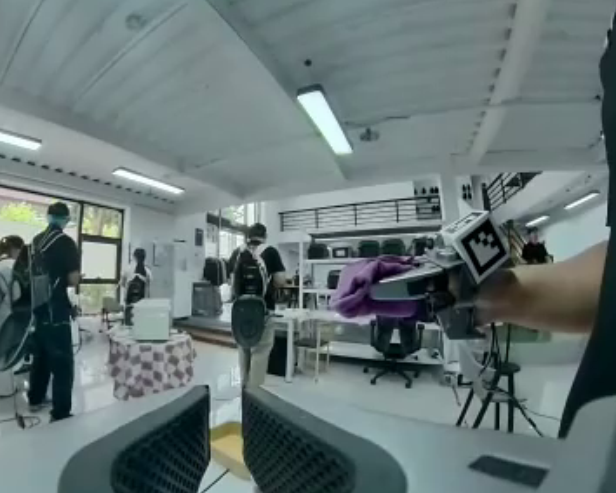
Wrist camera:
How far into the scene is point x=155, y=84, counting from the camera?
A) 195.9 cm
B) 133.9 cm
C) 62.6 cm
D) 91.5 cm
A
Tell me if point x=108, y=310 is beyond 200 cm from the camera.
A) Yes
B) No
A
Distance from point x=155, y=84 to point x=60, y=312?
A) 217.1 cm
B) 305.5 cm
A
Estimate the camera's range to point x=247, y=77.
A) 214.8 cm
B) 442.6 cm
A
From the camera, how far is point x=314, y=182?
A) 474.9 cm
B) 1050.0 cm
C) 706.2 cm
A
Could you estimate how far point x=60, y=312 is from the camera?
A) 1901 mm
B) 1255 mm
B
